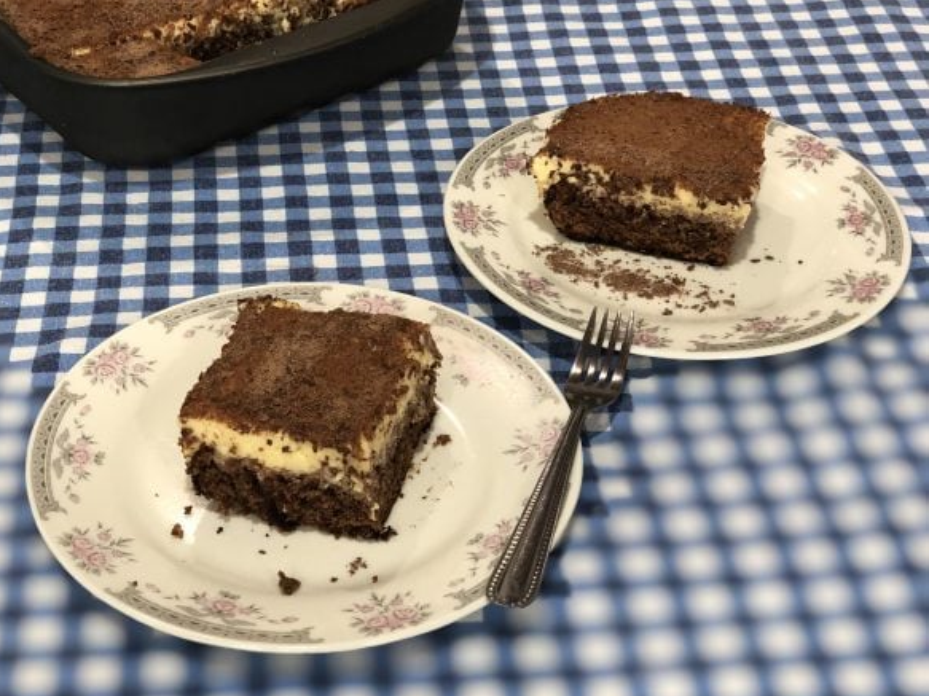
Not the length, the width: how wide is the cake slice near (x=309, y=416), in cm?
It's about 8.9 cm across.
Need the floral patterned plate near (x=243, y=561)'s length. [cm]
My estimate is 18.5 cm.
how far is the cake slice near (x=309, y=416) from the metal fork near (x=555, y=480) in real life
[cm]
The distance is about 8.4 cm.
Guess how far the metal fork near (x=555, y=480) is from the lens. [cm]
Roughly 61.4 cm from the viewpoint.
